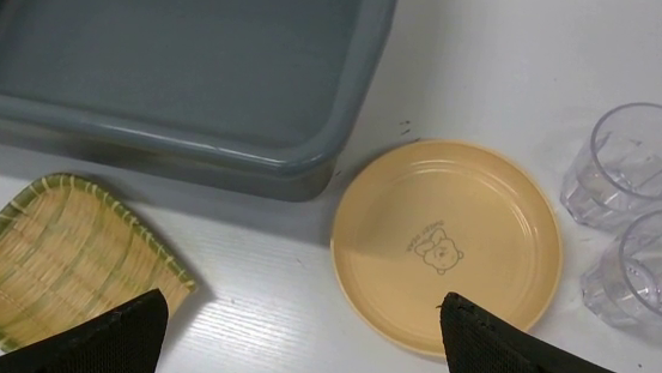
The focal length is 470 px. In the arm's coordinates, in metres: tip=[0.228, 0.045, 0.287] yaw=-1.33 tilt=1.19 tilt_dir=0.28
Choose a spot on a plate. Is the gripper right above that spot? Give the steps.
Plate: pixel (442, 217)
Spot straight below the gripper: (351, 362)
Error right in the picture ≈ 0.087 m
Error up in the picture ≈ 0.130 m
Picture right, in the arm's axes = (cos(yaw), sin(yaw)) = (cos(-1.33), sin(-1.33)) = (0.238, -0.971)
Picture up, in the arm's axes = (-sin(yaw), cos(yaw)) = (0.971, 0.238)
Move = error right · picture right + error up · picture up = 0.087 · (0.238, -0.971) + 0.130 · (0.971, 0.238) = (0.147, -0.054) m
Goal = tip + move = (0.228, 0.045) + (0.147, -0.054) = (0.375, -0.009) m
Distance to move = √(0.147² + (-0.054)²) = 0.157 m
Lined up (within 0.02 m)? 0.157 ≥ 0.02, so no
